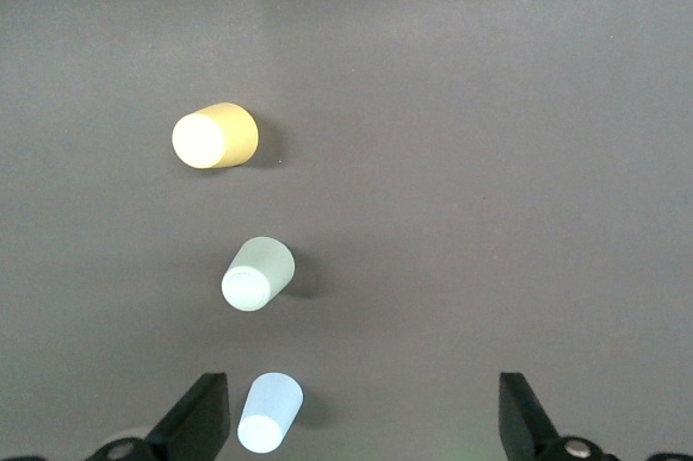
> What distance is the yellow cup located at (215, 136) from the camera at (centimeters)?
about 47.1 centimetres
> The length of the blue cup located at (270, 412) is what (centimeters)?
about 10.2 centimetres
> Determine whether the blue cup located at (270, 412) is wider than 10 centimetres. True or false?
false
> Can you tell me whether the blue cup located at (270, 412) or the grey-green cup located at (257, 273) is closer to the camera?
the grey-green cup
